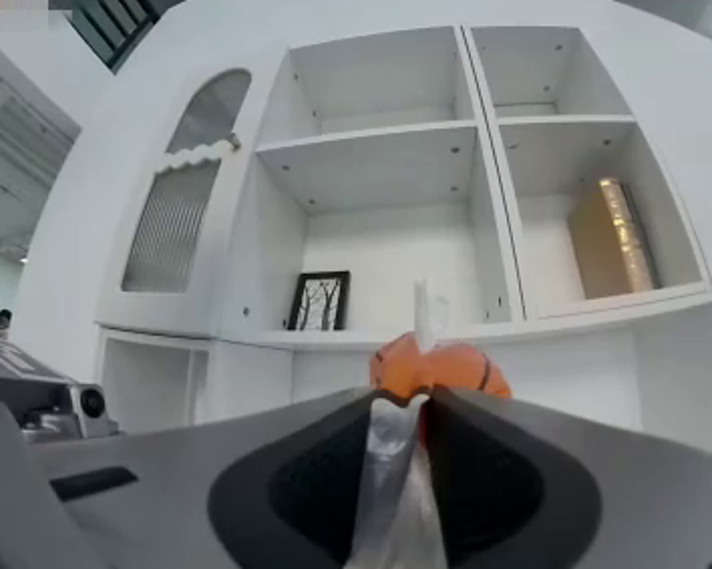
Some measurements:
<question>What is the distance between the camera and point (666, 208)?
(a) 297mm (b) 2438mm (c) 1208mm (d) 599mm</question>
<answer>a</answer>
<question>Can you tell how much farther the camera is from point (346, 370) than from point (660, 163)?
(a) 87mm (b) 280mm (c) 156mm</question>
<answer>b</answer>
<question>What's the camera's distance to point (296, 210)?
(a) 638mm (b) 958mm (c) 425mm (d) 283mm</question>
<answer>a</answer>
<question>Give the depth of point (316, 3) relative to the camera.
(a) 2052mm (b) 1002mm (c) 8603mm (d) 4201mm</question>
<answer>b</answer>
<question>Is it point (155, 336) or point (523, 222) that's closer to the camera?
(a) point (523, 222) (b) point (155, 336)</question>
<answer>b</answer>
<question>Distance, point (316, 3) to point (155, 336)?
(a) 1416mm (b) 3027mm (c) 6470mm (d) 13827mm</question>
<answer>a</answer>
